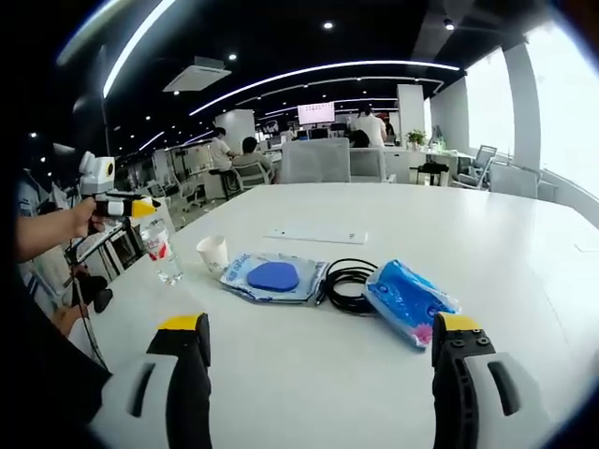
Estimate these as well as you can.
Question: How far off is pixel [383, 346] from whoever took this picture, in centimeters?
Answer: 23.9 cm

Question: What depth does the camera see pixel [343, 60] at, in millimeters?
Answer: 2915 mm

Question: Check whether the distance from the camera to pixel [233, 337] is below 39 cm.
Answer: yes

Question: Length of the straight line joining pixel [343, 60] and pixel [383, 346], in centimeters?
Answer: 449.3 cm

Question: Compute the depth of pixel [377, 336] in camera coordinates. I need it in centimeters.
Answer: 25.8 cm

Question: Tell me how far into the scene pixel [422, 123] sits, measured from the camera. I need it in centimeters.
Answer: 445.6 cm

